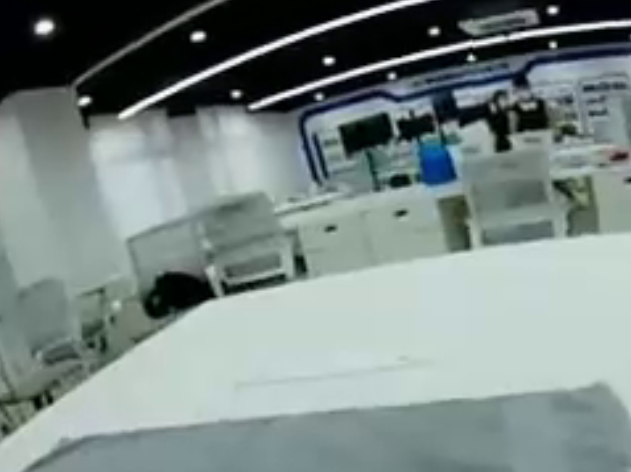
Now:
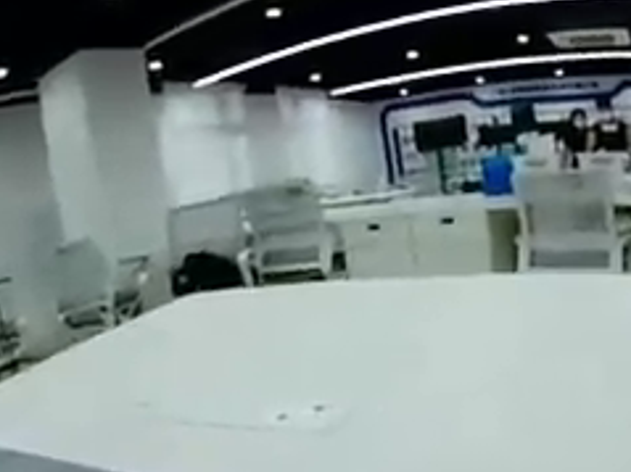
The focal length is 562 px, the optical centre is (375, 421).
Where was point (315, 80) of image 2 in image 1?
[235, 96]
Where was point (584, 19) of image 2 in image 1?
[494, 6]
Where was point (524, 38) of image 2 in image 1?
[434, 30]
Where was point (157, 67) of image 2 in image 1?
[86, 102]
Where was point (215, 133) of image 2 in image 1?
[142, 160]
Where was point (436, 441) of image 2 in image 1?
[530, 349]
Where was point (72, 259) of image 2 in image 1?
[38, 298]
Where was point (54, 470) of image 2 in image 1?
[219, 426]
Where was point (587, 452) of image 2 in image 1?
out of view
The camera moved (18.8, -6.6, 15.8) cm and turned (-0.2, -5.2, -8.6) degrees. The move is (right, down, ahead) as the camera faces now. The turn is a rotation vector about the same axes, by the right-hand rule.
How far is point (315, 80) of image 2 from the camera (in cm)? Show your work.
In image 1: (235, 96)
Lens distortion: too large to triangulate
Depth by eye ≈ 582.5 cm
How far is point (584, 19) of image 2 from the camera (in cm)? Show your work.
In image 1: (494, 6)
Lens distortion: too large to triangulate
Depth by eye ≈ 453.1 cm
